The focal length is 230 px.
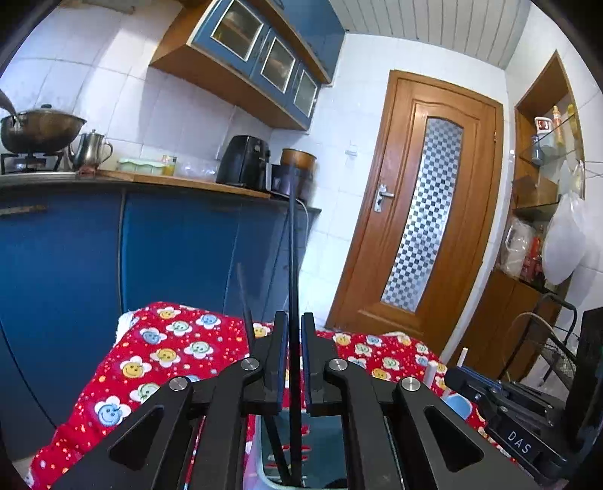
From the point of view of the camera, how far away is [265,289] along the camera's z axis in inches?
49.60

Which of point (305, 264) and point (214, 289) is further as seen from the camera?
point (305, 264)

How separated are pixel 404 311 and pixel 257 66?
5.380 ft

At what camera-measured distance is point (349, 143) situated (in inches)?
54.50

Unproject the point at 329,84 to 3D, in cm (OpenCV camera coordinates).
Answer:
(24.1, -127.8, 135.0)

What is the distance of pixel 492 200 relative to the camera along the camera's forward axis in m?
1.038

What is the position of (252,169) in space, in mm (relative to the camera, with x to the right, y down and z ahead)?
(-216, -440, 1082)

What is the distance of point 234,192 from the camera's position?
0.739 metres

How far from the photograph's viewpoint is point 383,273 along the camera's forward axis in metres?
1.416

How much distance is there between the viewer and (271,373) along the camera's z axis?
75 mm

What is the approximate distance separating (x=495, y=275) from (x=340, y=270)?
3.305ft

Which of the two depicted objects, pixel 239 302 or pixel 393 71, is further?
pixel 393 71

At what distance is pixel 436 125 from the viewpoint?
1.129 meters

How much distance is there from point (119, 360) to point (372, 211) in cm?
143.8

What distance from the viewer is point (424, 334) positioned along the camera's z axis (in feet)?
4.363

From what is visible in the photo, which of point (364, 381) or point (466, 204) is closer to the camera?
point (364, 381)

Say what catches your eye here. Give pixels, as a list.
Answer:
- black chopstick (293, 241)

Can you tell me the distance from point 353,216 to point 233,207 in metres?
0.885
